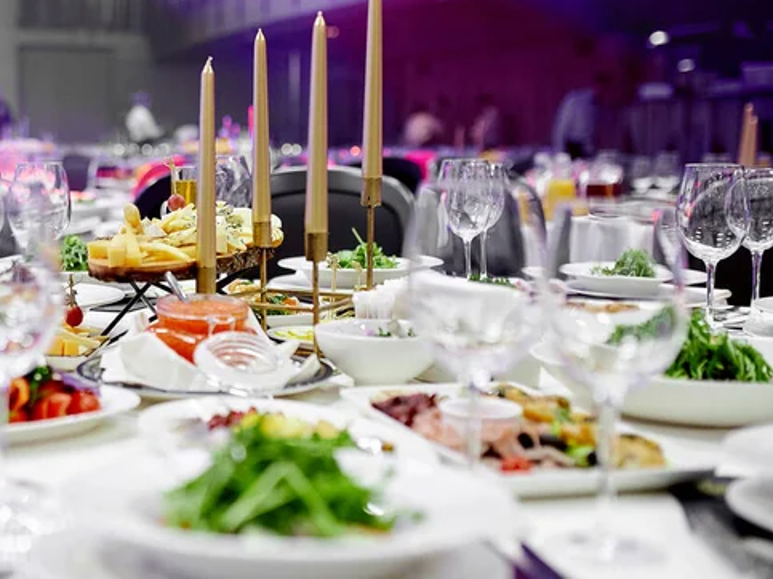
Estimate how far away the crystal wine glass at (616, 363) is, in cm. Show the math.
Endpoints: (659, 211), (656, 562)
Real span ≈ 27.3 cm
Apparent span = √((659 − 656)² + (562 − 211)²) = 351 px
Focal length ≈ 1140 px
Depth = focal length × real span ÷ apparent span = 1140 × 27.3 ÷ 351 = 88.7 cm
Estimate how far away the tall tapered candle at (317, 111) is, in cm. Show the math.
Endpoints: (317, 13), (316, 234)
Real span ≈ 26.9 cm
Apparent span = √((317 − 316)² + (234 − 13)²) = 221 px
Depth = focal length × real span ÷ apparent span = 1140 × 26.9 ÷ 221 = 138.8 cm
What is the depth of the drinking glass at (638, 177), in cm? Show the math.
Endpoints: (639, 155), (639, 194)
Real span ≈ 22.4 cm
Apparent span = 194 − 155 = 39 px
Depth = focal length × real span ÷ apparent span = 1140 × 22.4 ÷ 39 = 654.8 cm
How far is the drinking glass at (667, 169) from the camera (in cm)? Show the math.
Endpoints: (670, 151), (667, 193)
Real span ≈ 24.8 cm
Apparent span = √((670 − 667)² + (193 − 151)²) = 42 px
Depth = focal length × real span ÷ apparent span = 1140 × 24.8 ÷ 42 = 673.1 cm
